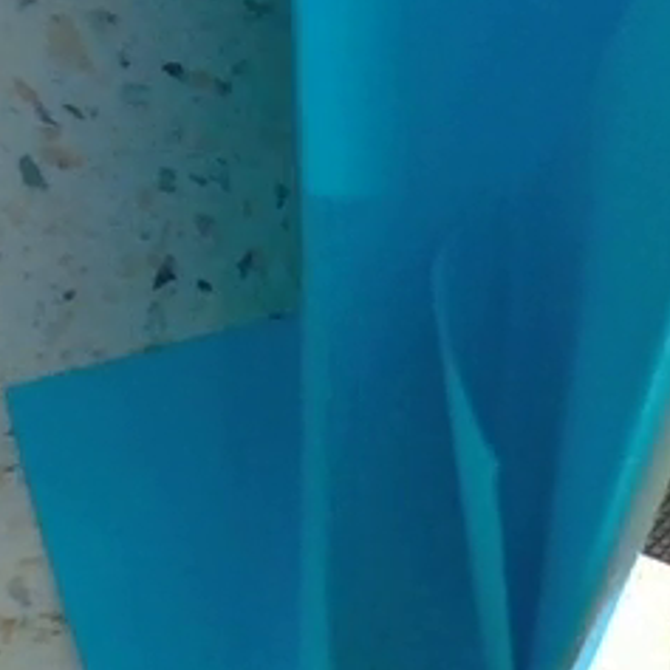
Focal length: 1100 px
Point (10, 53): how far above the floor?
~0.0 cm
